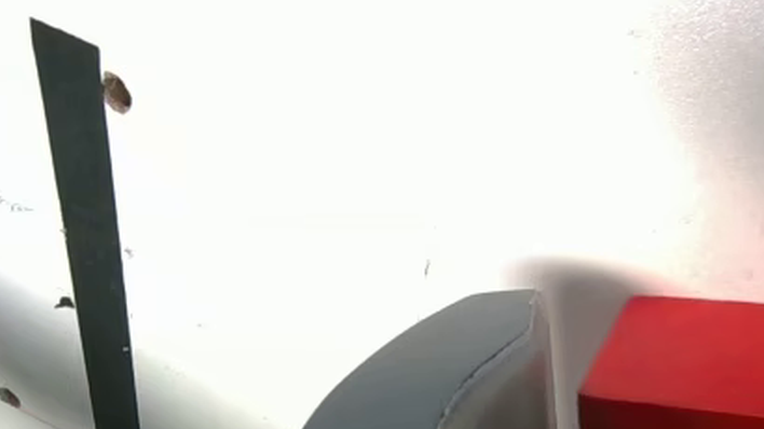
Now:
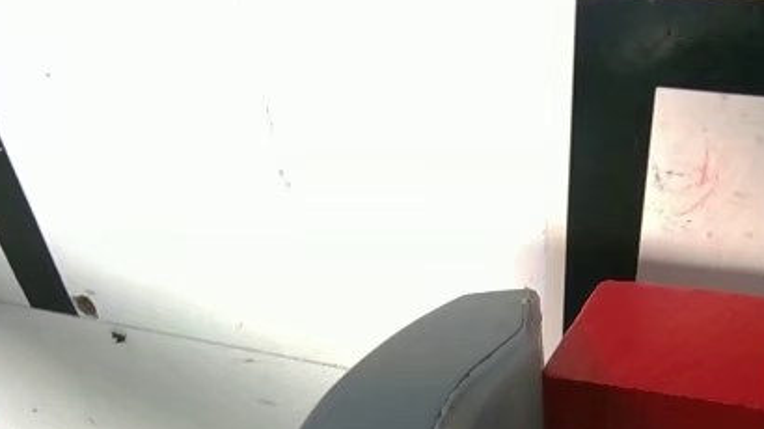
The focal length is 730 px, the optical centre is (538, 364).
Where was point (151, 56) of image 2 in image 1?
[300, 351]
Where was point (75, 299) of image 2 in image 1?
out of view
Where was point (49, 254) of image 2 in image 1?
[133, 425]
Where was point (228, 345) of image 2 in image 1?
out of view
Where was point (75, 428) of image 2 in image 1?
out of view
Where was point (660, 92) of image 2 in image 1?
out of view
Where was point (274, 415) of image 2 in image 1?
out of view
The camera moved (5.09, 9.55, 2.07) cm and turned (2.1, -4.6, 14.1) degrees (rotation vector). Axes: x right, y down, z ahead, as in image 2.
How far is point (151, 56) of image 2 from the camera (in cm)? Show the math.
Match in image 1: (300, 351)
Lens distortion: small
With the camera's turn undone = (300, 351) rotated by (-2.1, 4.6, -14.1) degrees = (370, 428)
Shift in y = 428 - 56 = 372 px
Pixels from centre = 428 - 364 = 64 px
Depth = (focal length · move down - pixels from centre · move ahead) / shift = (730 · 9.55 - 64 · 2.07) / 372 = (6971.5 - 132.48) / 372 = 6839.02 / 372 = 18.4 cm
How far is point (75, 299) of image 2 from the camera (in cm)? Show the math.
Match in image 1: out of view, so can't triangulate
Estimated depth ≈ 24.2 cm
